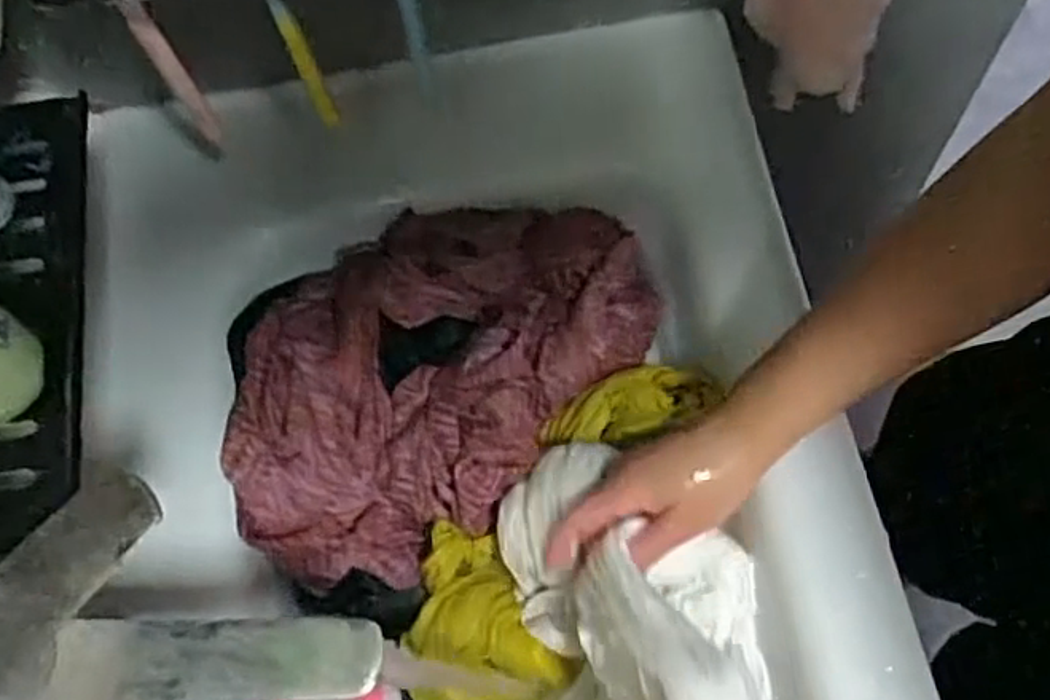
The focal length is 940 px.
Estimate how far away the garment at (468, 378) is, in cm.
61.9
